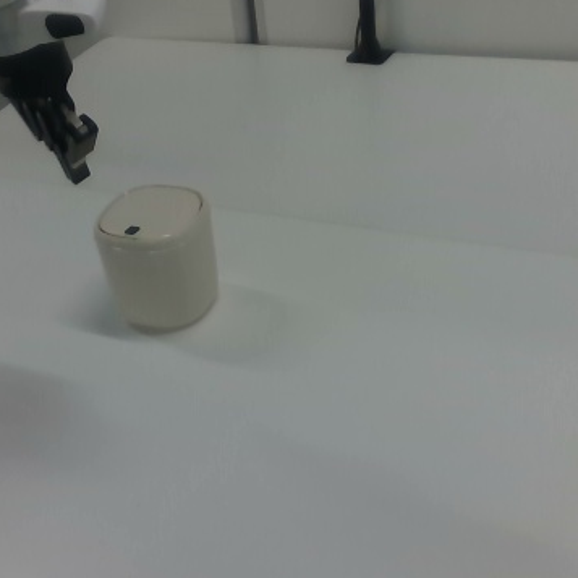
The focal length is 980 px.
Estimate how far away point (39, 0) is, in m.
0.853
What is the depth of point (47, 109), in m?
0.937
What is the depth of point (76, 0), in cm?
85.8
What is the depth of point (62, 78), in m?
0.919
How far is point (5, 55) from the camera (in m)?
0.896
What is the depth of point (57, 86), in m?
0.918
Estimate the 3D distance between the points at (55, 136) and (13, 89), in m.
0.074
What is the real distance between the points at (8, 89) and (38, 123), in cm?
7.1
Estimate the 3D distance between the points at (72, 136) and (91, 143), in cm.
4.0
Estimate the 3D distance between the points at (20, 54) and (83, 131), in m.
0.092
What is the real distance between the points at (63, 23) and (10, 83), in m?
0.086
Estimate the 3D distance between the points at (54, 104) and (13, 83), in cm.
4.3
